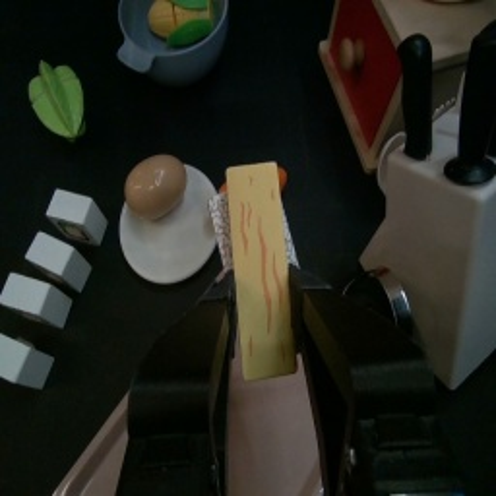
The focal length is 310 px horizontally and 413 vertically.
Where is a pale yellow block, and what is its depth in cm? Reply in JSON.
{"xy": [258, 262], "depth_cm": 13.1}
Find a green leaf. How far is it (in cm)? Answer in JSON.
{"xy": [59, 99], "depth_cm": 31.2}
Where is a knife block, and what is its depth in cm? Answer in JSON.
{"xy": [456, 216], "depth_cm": 18.5}
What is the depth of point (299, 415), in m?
0.255
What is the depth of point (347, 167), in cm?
33.3
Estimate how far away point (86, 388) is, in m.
0.260
